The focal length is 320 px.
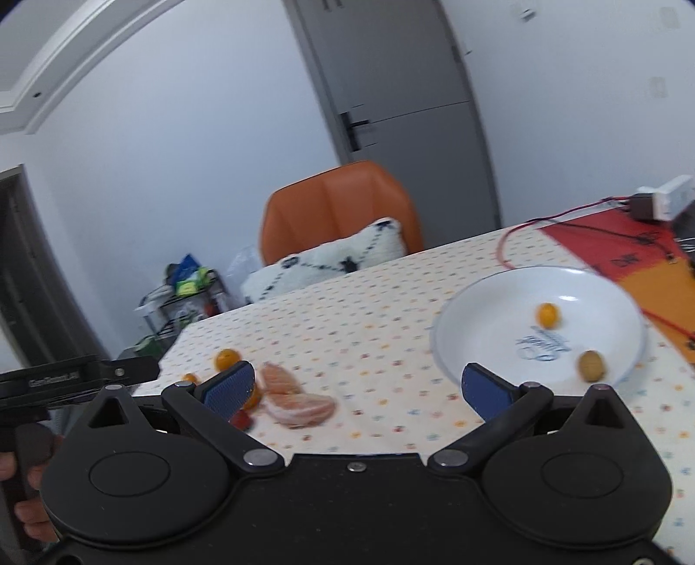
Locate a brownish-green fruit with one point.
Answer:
(592,366)

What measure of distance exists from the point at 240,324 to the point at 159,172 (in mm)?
1833

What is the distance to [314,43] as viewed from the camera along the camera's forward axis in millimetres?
1466

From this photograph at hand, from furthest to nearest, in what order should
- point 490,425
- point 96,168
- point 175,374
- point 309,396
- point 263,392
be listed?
point 96,168 > point 175,374 > point 263,392 > point 309,396 > point 490,425

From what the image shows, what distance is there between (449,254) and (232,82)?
179.6 cm

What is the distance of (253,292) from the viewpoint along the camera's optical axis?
2.884ft

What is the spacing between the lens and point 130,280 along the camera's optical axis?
6.863 ft

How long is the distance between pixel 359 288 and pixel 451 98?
1.643m

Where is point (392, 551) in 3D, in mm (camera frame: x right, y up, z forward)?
(5, -38, 35)

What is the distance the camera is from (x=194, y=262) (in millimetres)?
2007

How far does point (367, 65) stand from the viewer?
1.537 meters

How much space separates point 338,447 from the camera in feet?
0.855

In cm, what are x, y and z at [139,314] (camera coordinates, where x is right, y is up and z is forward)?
(-154.3, -19.6, 192.0)

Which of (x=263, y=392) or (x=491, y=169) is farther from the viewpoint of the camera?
(x=491, y=169)

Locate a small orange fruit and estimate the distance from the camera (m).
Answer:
(547, 314), 0.286 m

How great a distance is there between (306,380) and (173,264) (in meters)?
2.109

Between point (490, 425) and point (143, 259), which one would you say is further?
point (143, 259)

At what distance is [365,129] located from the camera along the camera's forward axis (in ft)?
5.594

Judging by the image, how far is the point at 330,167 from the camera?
1810mm
